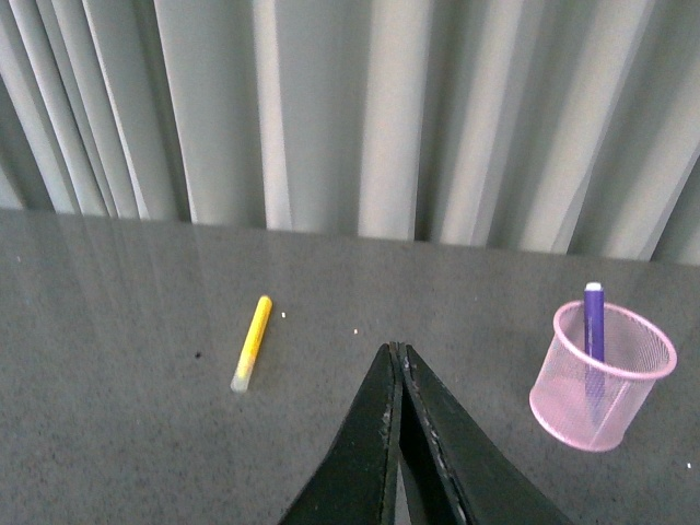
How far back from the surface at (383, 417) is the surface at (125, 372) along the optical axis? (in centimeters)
34.7
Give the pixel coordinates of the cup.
(602, 377)
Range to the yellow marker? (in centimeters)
44.4
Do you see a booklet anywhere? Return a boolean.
false
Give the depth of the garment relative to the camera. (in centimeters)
not found
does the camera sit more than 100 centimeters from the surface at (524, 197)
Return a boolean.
false
